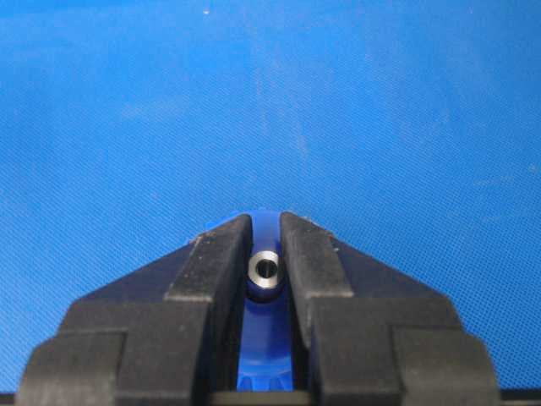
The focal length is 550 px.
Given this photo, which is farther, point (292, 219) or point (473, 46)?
point (473, 46)

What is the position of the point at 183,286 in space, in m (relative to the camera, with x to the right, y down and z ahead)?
(-0.016, 0.014, 0.103)

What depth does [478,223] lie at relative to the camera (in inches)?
8.45

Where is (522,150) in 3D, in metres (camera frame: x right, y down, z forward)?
(0.107, -0.025, 0.230)

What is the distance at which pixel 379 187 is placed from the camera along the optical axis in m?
0.221

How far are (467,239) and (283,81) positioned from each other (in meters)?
0.103

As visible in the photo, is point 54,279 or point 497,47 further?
point 497,47

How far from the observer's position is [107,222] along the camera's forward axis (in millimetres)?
213

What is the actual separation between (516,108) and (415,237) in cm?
8.0

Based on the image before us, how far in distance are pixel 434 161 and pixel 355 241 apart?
1.97 inches

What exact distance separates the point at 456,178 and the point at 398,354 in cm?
15.9

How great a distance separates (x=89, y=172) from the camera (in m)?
0.222

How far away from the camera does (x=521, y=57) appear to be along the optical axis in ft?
0.826

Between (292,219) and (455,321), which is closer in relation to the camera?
(455,321)

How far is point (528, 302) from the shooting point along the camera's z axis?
0.201 metres

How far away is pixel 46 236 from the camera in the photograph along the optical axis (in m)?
0.209

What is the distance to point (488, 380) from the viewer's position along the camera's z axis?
0.255 feet
